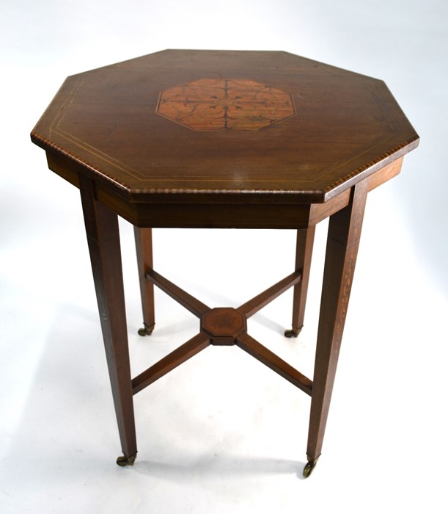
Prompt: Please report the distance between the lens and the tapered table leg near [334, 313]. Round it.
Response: 170 cm

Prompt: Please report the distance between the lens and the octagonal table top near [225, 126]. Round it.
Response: 167 cm

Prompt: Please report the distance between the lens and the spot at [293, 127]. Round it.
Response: 167 cm

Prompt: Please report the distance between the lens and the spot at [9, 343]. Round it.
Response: 226 cm

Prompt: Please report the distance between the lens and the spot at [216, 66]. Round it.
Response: 198 cm

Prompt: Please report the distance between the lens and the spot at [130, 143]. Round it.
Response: 160 cm

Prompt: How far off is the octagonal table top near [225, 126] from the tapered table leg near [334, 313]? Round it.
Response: 39 cm

